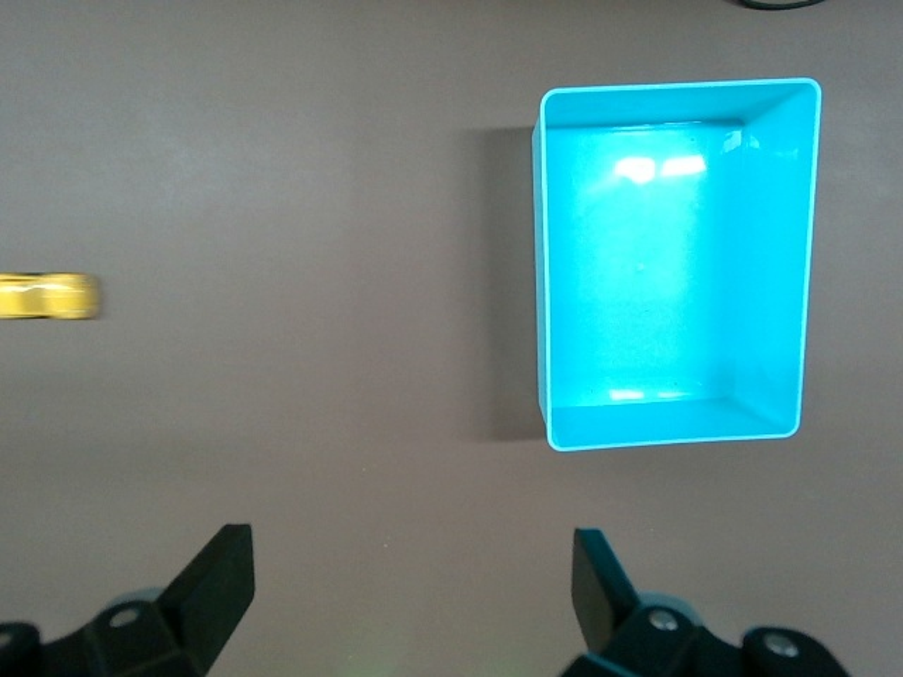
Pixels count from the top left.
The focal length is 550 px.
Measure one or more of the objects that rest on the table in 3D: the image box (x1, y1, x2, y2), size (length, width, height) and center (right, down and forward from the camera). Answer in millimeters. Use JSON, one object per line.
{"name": "blue plastic bin", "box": [533, 79, 821, 451], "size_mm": [331, 252, 93], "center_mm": [204, -68, 544]}

